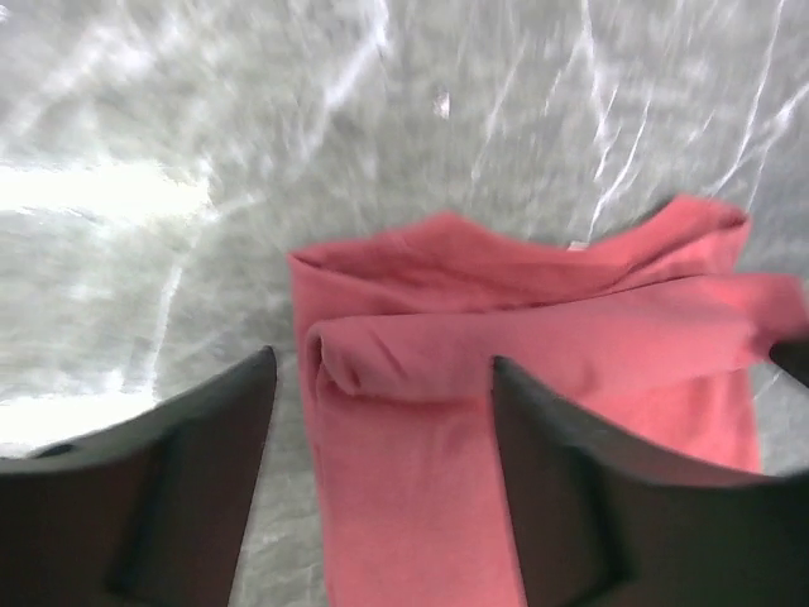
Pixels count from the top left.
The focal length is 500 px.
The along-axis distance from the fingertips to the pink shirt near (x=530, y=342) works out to 2.1 in.
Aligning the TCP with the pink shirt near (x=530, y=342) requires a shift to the right.
